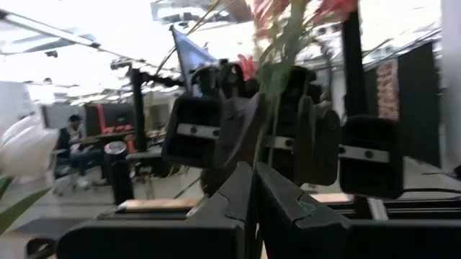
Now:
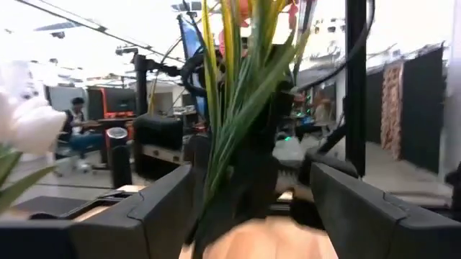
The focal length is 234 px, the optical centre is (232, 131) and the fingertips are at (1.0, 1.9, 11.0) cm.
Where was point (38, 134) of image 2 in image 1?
[28, 156]
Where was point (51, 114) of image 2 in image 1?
[41, 134]
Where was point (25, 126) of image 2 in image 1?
[13, 149]
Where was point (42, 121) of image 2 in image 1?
[30, 142]
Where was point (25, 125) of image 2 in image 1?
[13, 148]
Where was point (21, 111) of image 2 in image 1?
[10, 133]
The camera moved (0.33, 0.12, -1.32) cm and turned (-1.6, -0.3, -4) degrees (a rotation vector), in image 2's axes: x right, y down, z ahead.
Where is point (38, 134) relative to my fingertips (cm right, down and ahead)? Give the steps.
Match in image 1: (28, 156)
Lens distortion: small
With the camera's turn undone = (28, 156) rotated by (1.6, 0.3, 4) degrees = (29, 135)
Disparity in x = 29 - 38 = -9 px, too small to triangulate
Depth ≈ 20.3 cm
Right of the camera ≈ -17.1 cm
Down from the camera ≈ 0.2 cm
From the fingertips = (right, down, depth) - fingertips = (-17.1, 0.2, 20.3) - (1.0, 1.9, 11.0) = (-18.1, -1.7, 9.3) cm
Between the fingers? no
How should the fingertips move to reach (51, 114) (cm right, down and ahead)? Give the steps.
Match in image 1: (41, 134)
Lens distortion: small
With the camera's turn undone = (41, 134) rotated by (1.6, 0.3, 4) degrees = (43, 114)
Disparity in x = 43 - 51 = -8 px, too small to triangulate
Depth ≈ 21.6 cm
Right of the camera ≈ -16.9 cm
Down from the camera ≈ -1.7 cm
From the fingertips = (right, down, depth) - fingertips = (-16.9, -1.7, 21.6) - (1.0, 1.9, 11.0) = (-17.9, -3.6, 10.6) cm
Between the fingers? no
